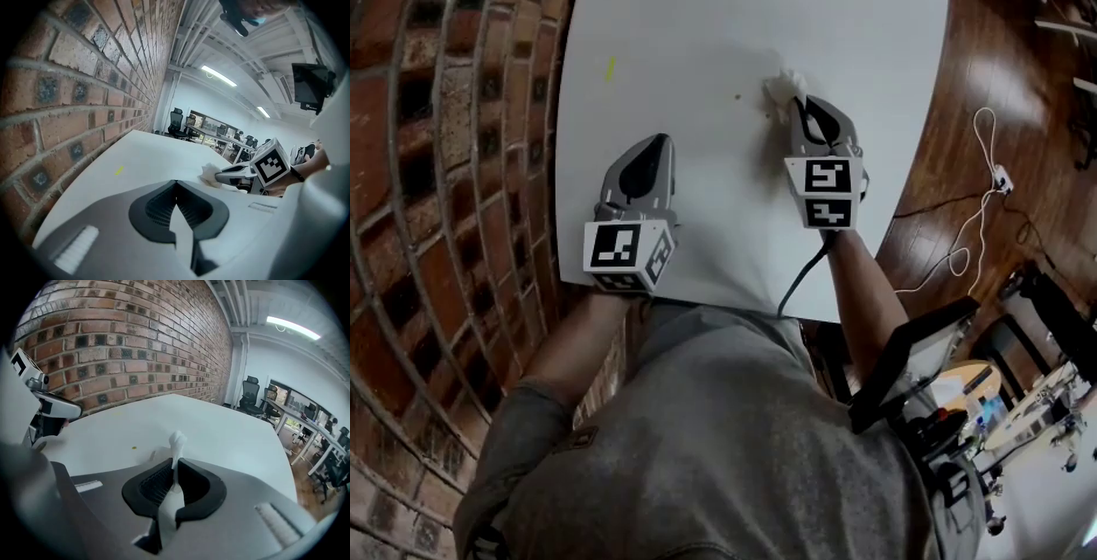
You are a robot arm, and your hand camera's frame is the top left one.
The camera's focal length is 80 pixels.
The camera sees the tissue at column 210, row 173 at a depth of 24 centimetres.
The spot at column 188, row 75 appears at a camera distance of 248 centimetres.
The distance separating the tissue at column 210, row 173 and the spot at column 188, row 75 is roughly 330 centimetres.
